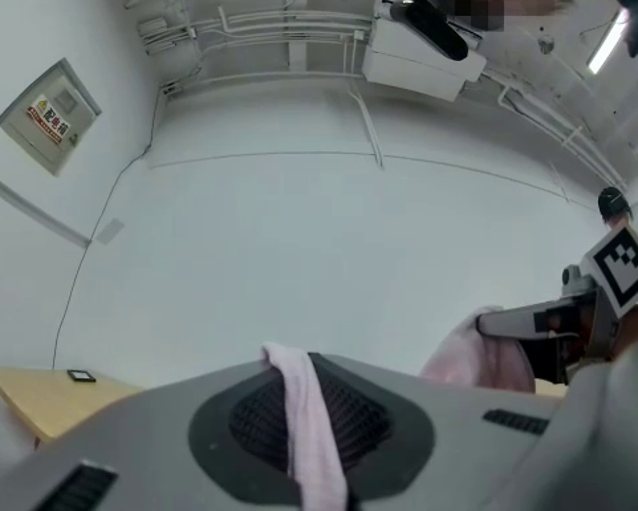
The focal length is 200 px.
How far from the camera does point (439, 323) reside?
0.874m

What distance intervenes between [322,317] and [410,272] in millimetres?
486

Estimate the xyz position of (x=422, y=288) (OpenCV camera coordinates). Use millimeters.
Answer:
(510, 162, 931)

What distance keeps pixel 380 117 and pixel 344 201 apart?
3.113 ft

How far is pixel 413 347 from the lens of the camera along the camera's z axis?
2.708ft

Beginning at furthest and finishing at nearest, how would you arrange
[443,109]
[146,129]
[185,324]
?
[443,109] → [146,129] → [185,324]

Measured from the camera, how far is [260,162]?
3.721ft

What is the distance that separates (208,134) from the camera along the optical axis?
3.988 ft

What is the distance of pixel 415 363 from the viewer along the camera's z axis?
799 mm

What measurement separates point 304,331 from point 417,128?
1.718 metres

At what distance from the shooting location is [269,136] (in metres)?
1.228

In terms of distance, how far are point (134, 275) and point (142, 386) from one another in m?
0.576

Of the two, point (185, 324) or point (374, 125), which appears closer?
point (185, 324)

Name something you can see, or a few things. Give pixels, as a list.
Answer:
- pink cloth [315,449]

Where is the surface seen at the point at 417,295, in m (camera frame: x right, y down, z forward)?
(0.476, 0.191, 0.917)

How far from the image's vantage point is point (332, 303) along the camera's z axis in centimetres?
87.3

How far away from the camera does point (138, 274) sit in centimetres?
82.3

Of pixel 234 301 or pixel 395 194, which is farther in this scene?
pixel 395 194
